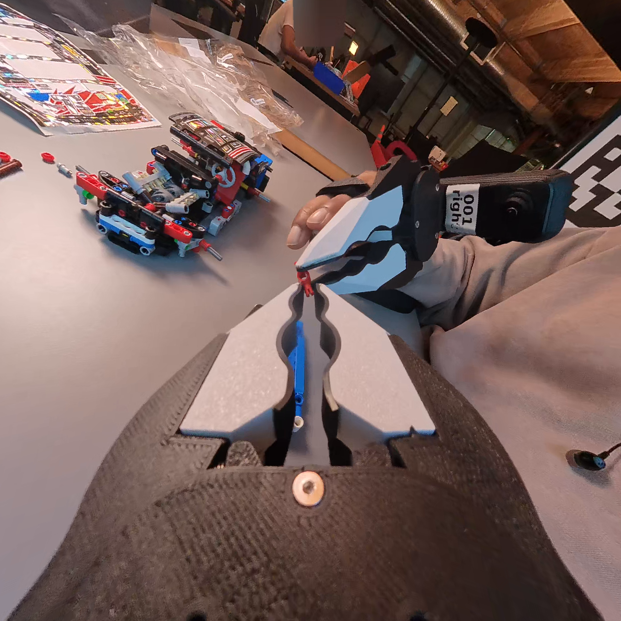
distance camera to the grey table at x=67, y=336	0.15 metres
z offset point x=273, y=113 from point x=503, y=434	0.32 metres
estimated depth of point x=605, y=248	0.29 metres
the grey table at x=67, y=336 to point x=415, y=266 straight line	0.25 metres
deeper object, point x=341, y=277 vs point x=211, y=36	point x=211, y=36
distance from camera to point x=415, y=266	0.23 metres
sensor-to-point x=558, y=19 distance	3.51 metres
